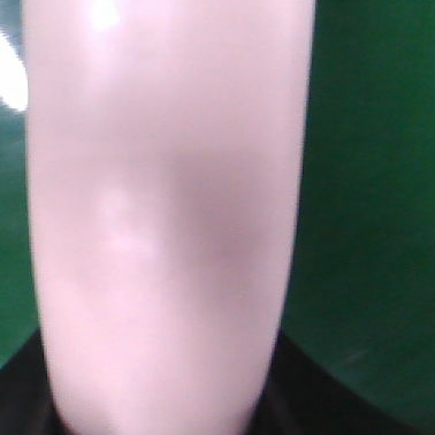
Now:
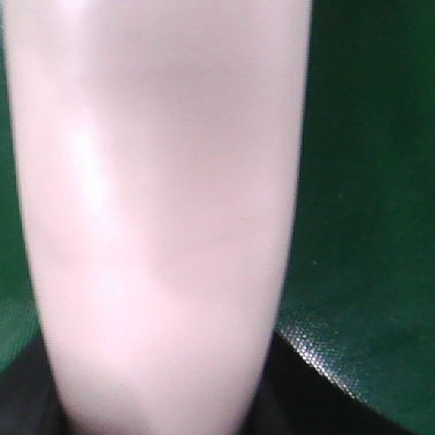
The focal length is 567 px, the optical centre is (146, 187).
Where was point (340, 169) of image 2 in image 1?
[369, 142]
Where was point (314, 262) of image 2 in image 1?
[356, 209]
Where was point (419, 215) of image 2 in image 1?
[422, 169]
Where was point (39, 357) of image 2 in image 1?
on the gripper
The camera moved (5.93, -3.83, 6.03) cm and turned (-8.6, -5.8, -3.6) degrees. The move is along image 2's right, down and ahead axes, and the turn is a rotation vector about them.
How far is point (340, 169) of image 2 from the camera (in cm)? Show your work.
In image 1: (369, 142)
Lens distortion: small
With the camera's turn undone = (369, 142) rotated by (8.6, 5.8, 3.6) degrees = (450, 68)
Disparity in x = 450 − 340 = 110 px
Pixels from centre = 450 − 146 = 304 px
Depth = (focal length × move right − pixels from centre × move ahead) ÷ disparity = (567 × 5.93 − 304 × 6.03) ÷ 110 = (3362.31 − 1833.12) ÷ 110 = 1529.19 ÷ 110 = 13.9 cm
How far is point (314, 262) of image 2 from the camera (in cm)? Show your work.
In image 1: (356, 209)
Lens distortion: small
With the camera's turn undone = (356, 209) rotated by (8.6, 5.8, 3.6) degrees = (426, 138)
Disparity in y = 138 − 262 = -124 px
Pixels from centre = 138 − 187 = -49 px
Depth = (focal length × move down − pixels from centre × move ahead) ÷ disparity = (567 × (-3.83) − (-49) × 6.03) ÷ (-124) = (-2171.61 − (-295.47)) ÷ (-124) = -1876.14 ÷ (-124) = 15.1 cm
